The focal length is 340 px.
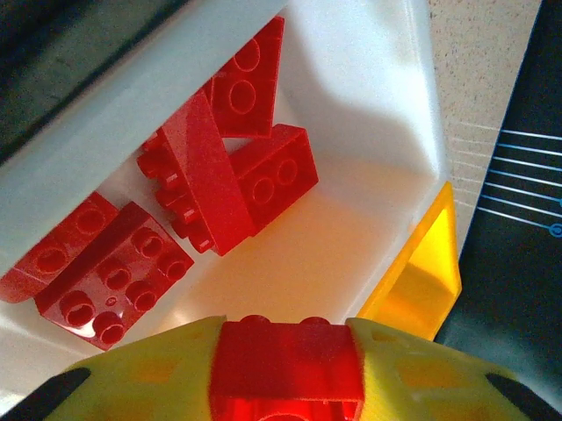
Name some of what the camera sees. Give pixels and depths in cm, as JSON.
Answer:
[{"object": "white rectangular plastic bin", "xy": [360, 88], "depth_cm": 13.7}, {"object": "red studded plastic brick", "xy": [285, 352], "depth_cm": 7.7}]

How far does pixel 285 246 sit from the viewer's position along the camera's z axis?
0.163 metres

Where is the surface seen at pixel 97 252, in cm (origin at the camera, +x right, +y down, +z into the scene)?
(-6.4, 1.5, 11.9)

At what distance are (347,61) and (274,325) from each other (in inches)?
4.01

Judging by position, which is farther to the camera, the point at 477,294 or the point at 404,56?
the point at 477,294

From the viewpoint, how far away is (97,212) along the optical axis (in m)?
0.111

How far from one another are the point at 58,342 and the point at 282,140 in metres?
0.123

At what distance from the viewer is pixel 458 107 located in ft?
1.071

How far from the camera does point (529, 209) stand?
446mm

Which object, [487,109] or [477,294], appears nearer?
[487,109]

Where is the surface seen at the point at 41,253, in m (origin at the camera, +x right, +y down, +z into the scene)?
(-0.072, 0.013, 0.102)

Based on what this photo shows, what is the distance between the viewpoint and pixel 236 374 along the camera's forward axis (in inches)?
2.80

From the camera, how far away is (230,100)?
133 mm

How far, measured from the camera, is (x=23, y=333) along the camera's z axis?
0.119m

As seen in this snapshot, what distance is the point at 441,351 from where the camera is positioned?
70 millimetres

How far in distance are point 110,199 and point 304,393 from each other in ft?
0.337

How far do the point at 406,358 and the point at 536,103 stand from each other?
0.496 metres

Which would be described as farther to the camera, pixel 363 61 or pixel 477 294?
pixel 477 294
